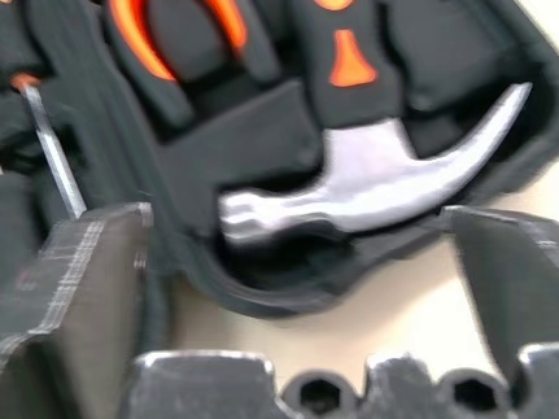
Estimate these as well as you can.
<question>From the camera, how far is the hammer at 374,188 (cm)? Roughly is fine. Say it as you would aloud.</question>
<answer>Sixteen centimetres</answer>
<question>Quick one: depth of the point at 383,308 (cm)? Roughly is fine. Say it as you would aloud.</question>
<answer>Seventeen centimetres</answer>
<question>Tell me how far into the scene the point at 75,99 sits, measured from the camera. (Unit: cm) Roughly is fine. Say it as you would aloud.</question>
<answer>Nineteen centimetres</answer>
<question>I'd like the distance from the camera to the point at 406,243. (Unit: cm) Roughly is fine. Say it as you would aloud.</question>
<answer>Sixteen centimetres</answer>
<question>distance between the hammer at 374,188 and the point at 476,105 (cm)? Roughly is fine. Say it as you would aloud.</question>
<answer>Five centimetres</answer>
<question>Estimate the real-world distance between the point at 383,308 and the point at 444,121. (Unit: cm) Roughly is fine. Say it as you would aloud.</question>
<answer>Six centimetres</answer>
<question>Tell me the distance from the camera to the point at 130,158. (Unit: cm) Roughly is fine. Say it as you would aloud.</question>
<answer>Seventeen centimetres</answer>
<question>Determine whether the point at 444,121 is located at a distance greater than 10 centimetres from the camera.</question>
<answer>Yes</answer>
